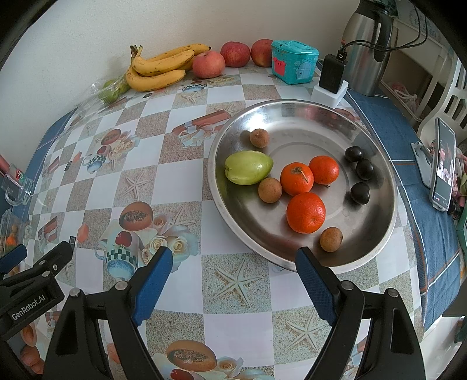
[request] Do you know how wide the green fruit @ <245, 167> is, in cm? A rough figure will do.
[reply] About 5 centimeters across.
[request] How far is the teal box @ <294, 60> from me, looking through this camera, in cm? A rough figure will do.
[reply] The depth is 24 centimeters.
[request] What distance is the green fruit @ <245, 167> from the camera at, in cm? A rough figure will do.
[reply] Approximately 18 centimeters.
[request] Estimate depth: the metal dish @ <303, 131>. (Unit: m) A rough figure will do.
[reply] Maybe 0.24 meters.
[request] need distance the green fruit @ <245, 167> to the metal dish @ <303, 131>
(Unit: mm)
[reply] Best guess: 128 millimeters.
